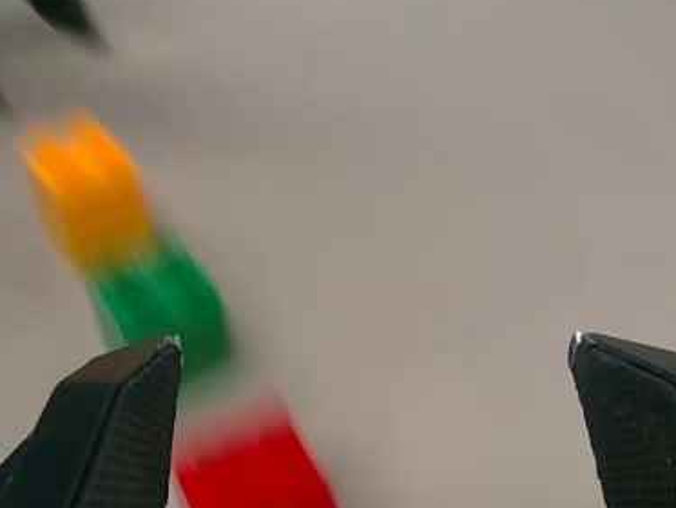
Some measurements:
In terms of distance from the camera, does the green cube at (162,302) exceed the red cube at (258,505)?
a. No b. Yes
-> b.
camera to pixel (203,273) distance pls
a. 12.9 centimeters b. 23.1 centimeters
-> b.
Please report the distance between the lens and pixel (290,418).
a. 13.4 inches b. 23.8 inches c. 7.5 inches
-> c.
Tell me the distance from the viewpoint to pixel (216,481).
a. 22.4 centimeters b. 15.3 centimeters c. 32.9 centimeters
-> b.
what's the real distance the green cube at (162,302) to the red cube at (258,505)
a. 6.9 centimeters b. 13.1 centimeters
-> a.
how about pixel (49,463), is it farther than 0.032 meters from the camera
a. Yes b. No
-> a.
